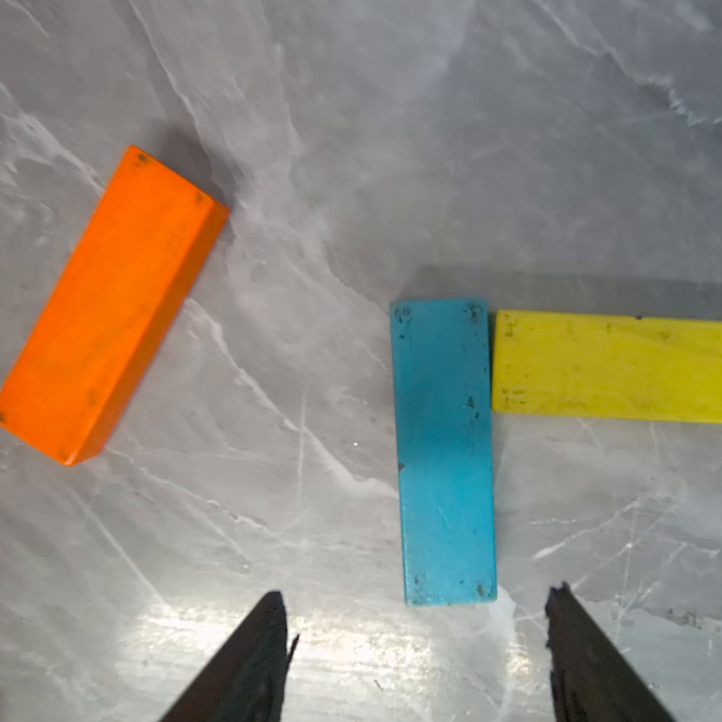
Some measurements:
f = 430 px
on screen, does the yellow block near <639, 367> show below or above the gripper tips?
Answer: above
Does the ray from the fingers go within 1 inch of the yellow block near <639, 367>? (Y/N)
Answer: N
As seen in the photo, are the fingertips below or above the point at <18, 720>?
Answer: above
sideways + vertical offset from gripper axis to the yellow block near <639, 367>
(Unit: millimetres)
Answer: 66 millimetres to the right, 30 millimetres up
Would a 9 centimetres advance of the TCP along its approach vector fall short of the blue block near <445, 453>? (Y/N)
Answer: N
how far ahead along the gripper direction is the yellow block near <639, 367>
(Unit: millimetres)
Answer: 56 millimetres
